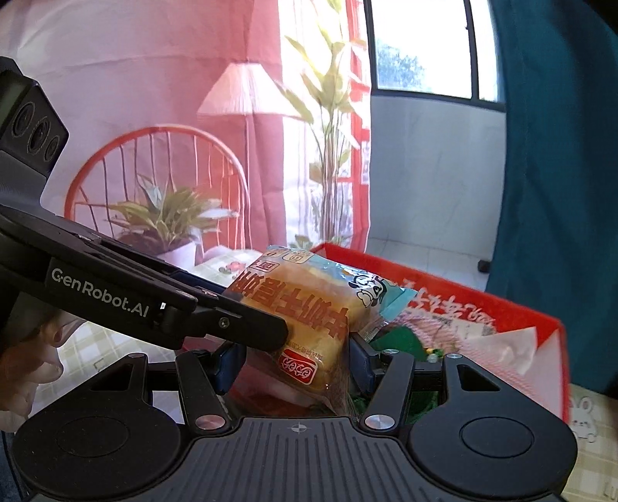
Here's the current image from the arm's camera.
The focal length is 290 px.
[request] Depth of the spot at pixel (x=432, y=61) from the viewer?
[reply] 53.5 inches.
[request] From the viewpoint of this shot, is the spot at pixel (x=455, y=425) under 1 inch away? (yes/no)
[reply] No.
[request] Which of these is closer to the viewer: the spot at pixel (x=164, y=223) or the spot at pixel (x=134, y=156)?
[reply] The spot at pixel (x=134, y=156).
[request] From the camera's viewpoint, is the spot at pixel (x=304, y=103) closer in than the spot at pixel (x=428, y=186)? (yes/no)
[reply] Yes.
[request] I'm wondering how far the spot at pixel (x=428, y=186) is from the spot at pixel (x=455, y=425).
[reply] 75.3 inches.
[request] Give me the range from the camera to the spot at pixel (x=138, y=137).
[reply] 16.4 inches.
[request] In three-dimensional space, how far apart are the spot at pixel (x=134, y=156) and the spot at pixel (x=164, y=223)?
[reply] 5.8 inches.
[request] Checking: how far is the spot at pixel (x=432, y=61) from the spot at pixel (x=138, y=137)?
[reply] 73.8 inches.
